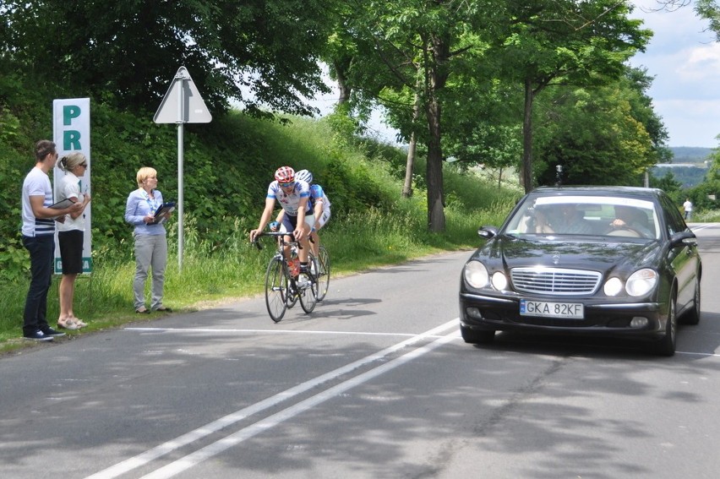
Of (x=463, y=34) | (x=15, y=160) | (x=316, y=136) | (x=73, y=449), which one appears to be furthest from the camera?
(x=316, y=136)

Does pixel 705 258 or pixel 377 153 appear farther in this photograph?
pixel 377 153

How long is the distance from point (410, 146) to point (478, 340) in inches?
1056

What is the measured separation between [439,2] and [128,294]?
583 inches

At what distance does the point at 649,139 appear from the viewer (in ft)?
251

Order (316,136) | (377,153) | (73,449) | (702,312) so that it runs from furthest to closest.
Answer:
(377,153), (316,136), (702,312), (73,449)

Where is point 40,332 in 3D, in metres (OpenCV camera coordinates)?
(-3.14, 0.91, 9.25)

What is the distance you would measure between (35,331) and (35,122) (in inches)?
348

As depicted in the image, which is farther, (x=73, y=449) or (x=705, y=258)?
(x=705, y=258)

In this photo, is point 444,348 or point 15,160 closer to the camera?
point 444,348

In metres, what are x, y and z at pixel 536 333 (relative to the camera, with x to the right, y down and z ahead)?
(1.62, 0.86, 8.63)

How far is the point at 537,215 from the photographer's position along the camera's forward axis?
991 cm

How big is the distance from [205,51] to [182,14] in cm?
112

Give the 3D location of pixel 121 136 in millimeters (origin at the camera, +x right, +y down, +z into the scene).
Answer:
(-4770, -2060, 18812)

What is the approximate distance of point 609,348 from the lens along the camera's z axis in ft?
29.7

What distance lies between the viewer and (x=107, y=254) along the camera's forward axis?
14680mm

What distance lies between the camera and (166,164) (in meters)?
18.9

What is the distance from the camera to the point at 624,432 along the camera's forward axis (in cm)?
586

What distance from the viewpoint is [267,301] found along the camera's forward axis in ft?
34.5

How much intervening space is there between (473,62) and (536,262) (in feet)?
56.5

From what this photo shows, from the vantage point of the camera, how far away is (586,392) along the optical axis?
7.01 meters

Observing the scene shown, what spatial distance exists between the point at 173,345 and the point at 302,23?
1263 centimetres

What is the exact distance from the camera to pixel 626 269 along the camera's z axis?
8.32m
